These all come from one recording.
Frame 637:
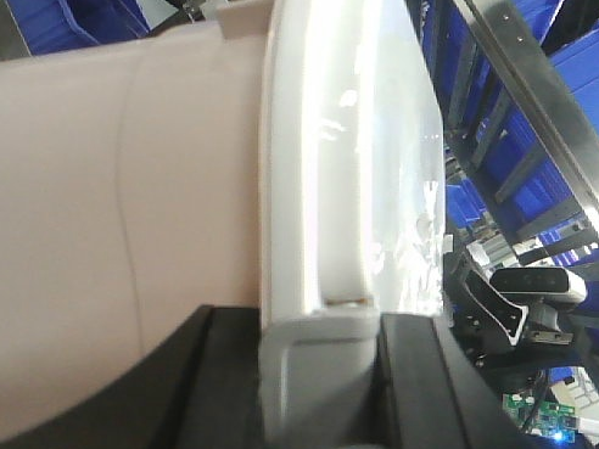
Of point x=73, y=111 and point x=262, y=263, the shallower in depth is point x=262, y=263.
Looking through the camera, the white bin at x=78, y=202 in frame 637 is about 12 cm away.
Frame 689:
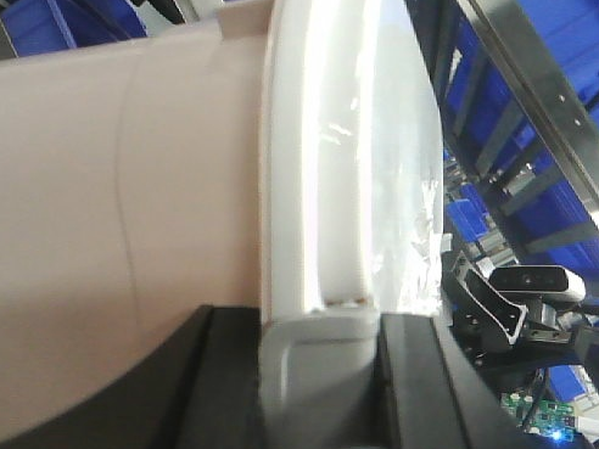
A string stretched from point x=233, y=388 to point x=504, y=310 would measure 35 cm.
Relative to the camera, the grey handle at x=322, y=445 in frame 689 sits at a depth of 9 cm.
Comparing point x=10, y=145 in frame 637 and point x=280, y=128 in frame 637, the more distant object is point x=10, y=145 in frame 637.
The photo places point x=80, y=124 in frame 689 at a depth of 12 cm.
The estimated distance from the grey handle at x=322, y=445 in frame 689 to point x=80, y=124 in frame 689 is 8 cm.
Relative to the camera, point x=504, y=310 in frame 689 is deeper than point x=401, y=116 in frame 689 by 26 cm.
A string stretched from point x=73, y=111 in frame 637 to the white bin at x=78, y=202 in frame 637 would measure 2 cm.
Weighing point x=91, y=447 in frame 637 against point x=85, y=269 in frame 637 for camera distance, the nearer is point x=91, y=447 in frame 637.
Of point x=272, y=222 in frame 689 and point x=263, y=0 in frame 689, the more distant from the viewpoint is point x=263, y=0 in frame 689.
